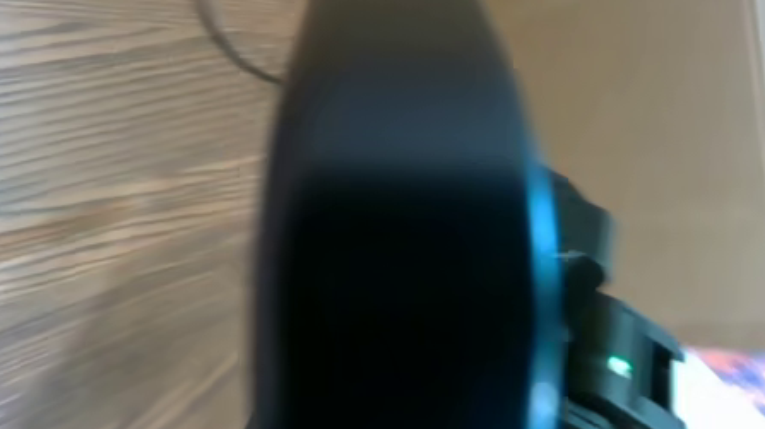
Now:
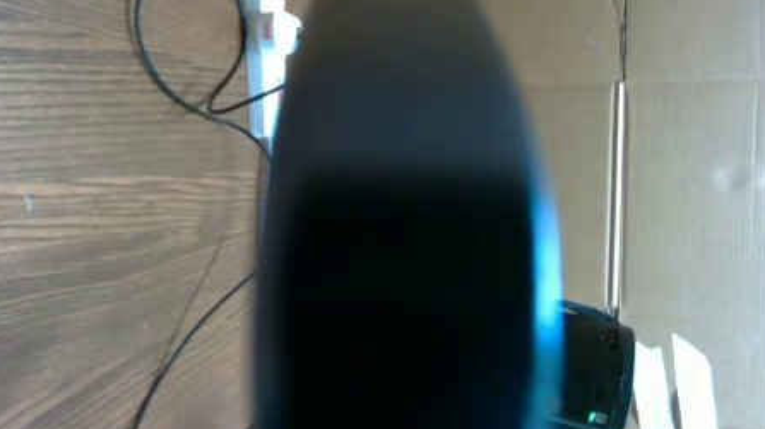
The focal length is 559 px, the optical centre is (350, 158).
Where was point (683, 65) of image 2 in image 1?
out of view
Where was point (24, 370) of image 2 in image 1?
[171, 357]
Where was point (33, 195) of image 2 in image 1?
[145, 193]
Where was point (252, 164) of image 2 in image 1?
hidden
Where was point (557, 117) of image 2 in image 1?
[681, 10]
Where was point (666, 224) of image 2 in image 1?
out of view
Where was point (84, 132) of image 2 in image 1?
[180, 124]
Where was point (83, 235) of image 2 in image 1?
[199, 223]
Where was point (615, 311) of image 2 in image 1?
out of view
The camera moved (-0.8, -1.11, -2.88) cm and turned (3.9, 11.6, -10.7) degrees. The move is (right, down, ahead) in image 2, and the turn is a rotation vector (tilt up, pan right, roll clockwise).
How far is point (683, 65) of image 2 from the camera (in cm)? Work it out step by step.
Same point in image 1: out of view, so can't triangulate
Estimated depth ≈ 89.7 cm
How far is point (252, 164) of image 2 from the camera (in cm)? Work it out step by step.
Same point in image 1: hidden, so can't triangulate
Estimated depth ≈ 69.1 cm
